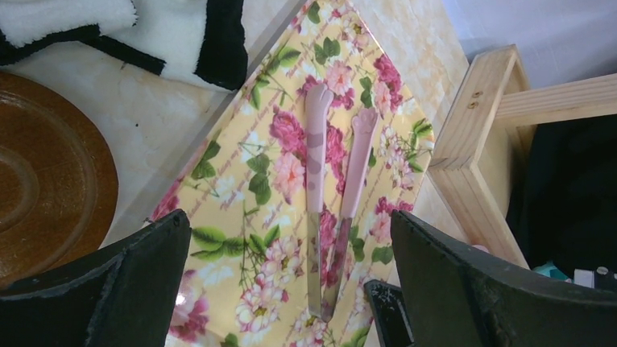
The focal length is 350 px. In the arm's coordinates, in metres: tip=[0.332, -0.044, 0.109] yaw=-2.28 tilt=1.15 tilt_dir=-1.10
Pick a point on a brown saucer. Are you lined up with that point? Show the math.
Brown saucer: at (31, 176)
Going straight down, the gripper lands at: (195, 219)
Error right in the picture: about -0.087 m
Error up in the picture: about 0.020 m
Picture right, in the arm's axes = (cos(yaw), sin(yaw)) = (cos(-2.28), sin(-2.28)) = (-0.651, -0.759)
Picture up, in the arm's axes = (-sin(yaw), cos(yaw)) = (0.759, -0.651)
Move = error right * picture right + error up * picture up = -0.087 * (-0.651, -0.759) + 0.020 * (0.759, -0.651) = (0.072, 0.053) m
New position = tip + move = (0.332, -0.044) + (0.072, 0.053) = (0.404, 0.009) m
Length of the move = sqrt(0.072^2 + 0.053^2) = 0.089 m
Lined up (within 0.02 m)? 0.089 >= 0.02, so no
